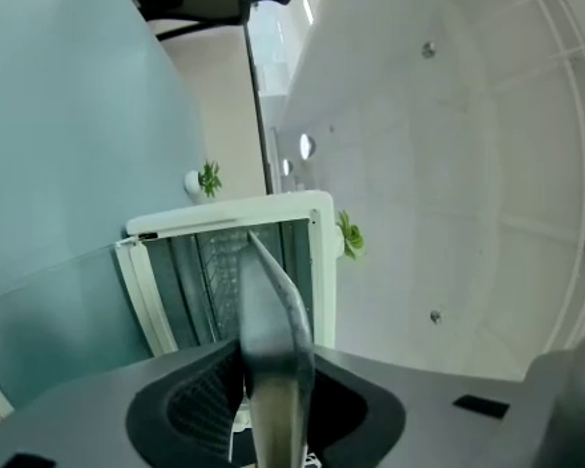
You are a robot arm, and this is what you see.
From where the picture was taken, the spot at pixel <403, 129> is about 295.2 cm away.
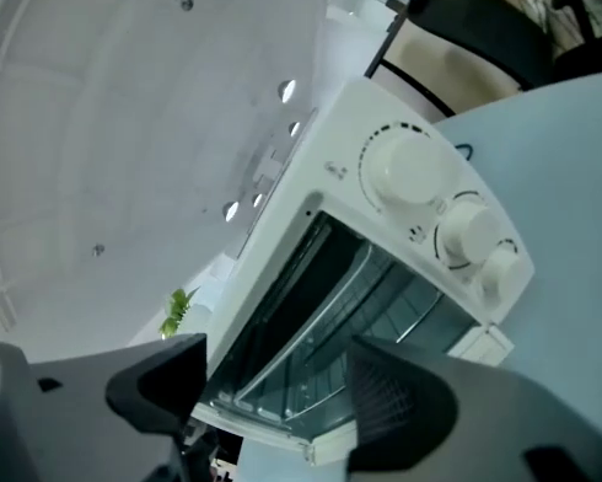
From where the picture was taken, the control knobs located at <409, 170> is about 8.7 cm away.
